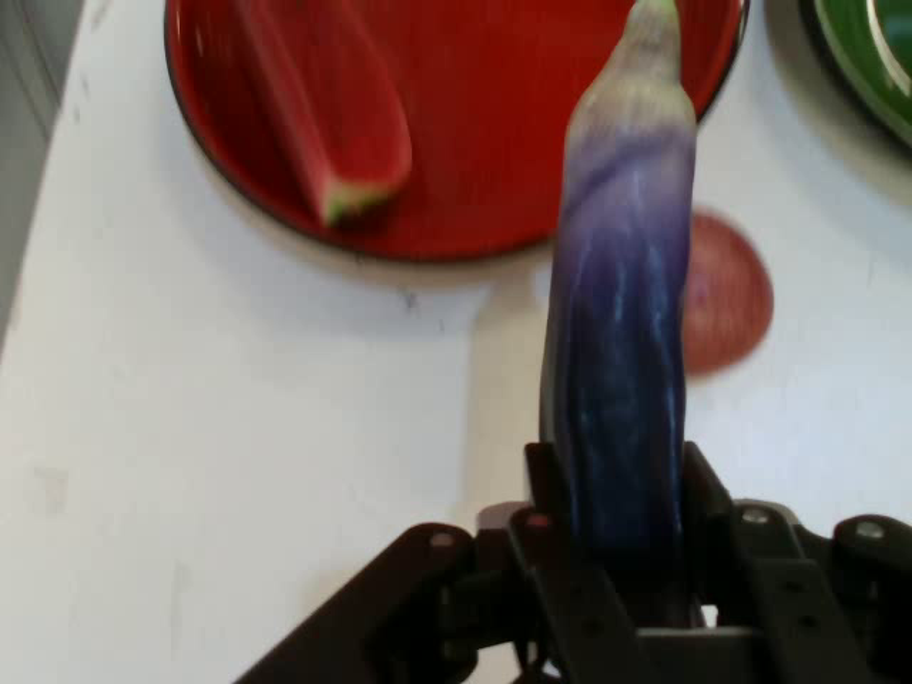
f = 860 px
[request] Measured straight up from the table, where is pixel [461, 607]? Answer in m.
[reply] It's 0.223 meters up.
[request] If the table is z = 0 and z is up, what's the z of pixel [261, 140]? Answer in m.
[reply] Its height is 0.022 meters.
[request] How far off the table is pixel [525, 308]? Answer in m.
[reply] It's 0.000 meters up.
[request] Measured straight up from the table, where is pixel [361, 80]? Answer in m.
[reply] Its height is 0.039 meters.
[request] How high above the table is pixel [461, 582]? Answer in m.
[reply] It's 0.224 meters up.
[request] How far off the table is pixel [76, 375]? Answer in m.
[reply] Its height is 0.000 meters.
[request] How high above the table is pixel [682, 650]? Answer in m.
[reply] It's 0.240 meters up.
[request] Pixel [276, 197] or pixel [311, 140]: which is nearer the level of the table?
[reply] Pixel [276, 197] is lower.
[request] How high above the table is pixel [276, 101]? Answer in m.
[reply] Its height is 0.071 meters.
